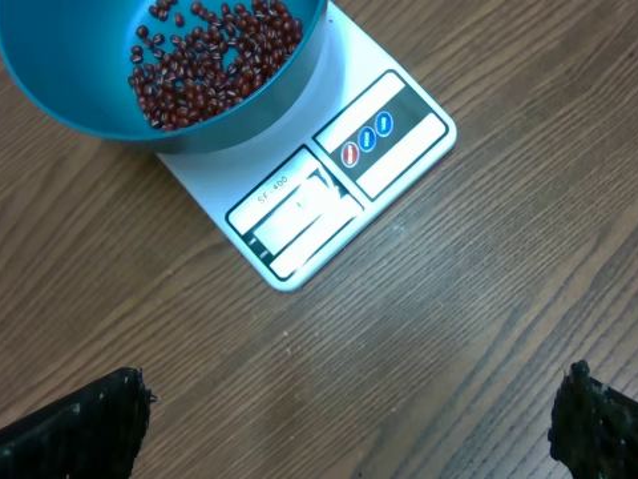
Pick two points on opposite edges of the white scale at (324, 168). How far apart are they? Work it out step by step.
Physical span ≈ 15.1 cm
Opposite edges: (220, 229), (400, 67)
Span in pixels = √((400 - 220)² + (229 - 67)²) = 242 px
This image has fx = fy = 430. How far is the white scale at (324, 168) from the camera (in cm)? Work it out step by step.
Depth = focal length × physical span / span in pixels = 430 × 15.1 / 242 = 26.8 cm
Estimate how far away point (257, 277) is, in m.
0.278
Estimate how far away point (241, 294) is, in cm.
27.7
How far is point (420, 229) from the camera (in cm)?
27.4
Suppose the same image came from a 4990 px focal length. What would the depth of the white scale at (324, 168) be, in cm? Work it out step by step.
Depth = focal length × physical span / span in pixels = 4990 × 15.1 / 242 = 311.4 cm
